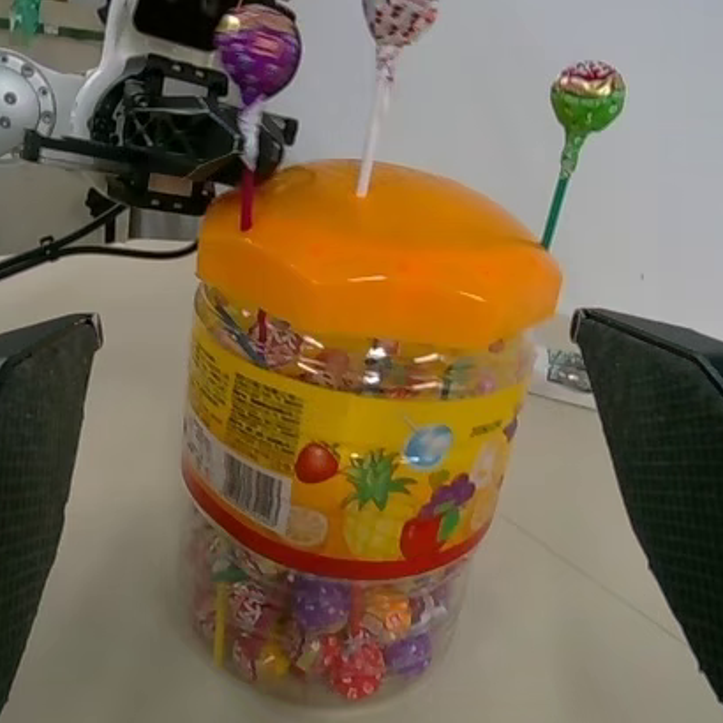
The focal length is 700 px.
Give me the width of the purple lollipop at (321, 603), please.
A: 0.01 m
B: 0.02 m
C: 0.04 m
Answer: B
Please identify which of the pink lollipop at (258, 43) and the purple lollipop at (321, 603) is nearest the camera.
A: the pink lollipop
B: the purple lollipop
Answer: A
In three-dimensional space, how far apart are the pink lollipop at (258, 43) and the purple lollipop at (321, 603)?
A: 0.11 m
B: 0.06 m
C: 0.39 m
D: 0.21 m
Answer: D
